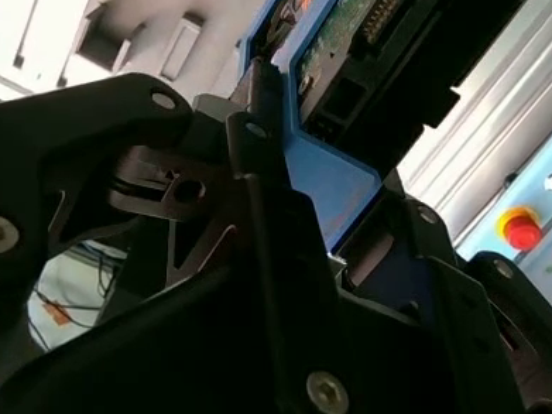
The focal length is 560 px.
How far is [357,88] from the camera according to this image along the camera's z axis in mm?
132

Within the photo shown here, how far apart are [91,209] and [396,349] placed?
0.06 meters

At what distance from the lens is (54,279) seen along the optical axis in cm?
153.2

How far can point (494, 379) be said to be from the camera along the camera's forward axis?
0.286 ft

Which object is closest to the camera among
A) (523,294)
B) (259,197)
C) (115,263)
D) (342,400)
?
(342,400)

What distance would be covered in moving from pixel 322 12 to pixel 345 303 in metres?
0.09

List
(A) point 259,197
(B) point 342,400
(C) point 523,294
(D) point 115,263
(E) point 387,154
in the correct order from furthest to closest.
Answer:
1. (D) point 115,263
2. (E) point 387,154
3. (C) point 523,294
4. (A) point 259,197
5. (B) point 342,400

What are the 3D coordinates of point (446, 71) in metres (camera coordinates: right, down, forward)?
(0.040, -0.031, 0.128)

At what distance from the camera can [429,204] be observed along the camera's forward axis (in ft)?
1.73

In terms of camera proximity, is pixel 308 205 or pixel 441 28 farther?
pixel 441 28

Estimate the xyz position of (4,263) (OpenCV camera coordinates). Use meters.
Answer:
(-0.033, 0.007, 0.069)

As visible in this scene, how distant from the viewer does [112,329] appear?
0.235 ft

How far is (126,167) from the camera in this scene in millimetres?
107

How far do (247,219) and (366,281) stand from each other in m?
0.05

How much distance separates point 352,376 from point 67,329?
1718mm

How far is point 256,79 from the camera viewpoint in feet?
0.49

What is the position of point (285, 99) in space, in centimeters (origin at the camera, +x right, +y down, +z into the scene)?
(0.3, -2.8, 14.5)

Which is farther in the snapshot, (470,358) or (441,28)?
(441,28)

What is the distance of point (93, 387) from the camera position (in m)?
0.06

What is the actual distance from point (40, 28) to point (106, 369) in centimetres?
45.7

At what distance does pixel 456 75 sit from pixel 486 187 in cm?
41.7

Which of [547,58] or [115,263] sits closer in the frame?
[547,58]

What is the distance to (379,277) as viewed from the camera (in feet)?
0.41
